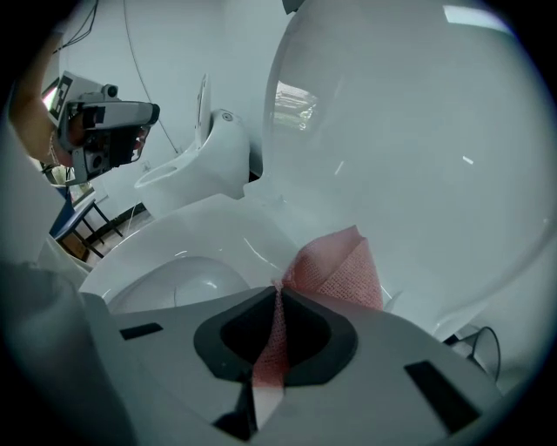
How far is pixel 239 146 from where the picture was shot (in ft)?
1.883

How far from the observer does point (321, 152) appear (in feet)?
0.467

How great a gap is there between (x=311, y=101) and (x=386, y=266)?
0.678 feet

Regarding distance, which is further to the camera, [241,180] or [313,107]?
[241,180]

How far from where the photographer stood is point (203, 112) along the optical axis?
40.4 centimetres

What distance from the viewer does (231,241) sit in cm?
17.6

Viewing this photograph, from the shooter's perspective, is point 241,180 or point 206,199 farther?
point 241,180

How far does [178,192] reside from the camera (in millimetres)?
522

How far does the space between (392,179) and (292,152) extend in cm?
13.5

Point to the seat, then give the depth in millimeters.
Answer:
(201, 234), 181 millimeters

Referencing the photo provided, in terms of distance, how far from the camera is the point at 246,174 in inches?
27.11

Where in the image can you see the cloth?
[335,270]

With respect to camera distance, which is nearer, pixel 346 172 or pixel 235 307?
pixel 235 307

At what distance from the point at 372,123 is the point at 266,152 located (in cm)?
17.4

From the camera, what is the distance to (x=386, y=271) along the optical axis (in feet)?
0.355

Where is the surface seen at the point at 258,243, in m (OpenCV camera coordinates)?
(-0.028, 0.028, 0.173)

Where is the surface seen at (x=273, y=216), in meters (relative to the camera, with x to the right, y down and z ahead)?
(-0.010, -0.009, 0.195)

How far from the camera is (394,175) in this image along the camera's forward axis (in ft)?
0.286

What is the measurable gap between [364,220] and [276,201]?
13.8cm
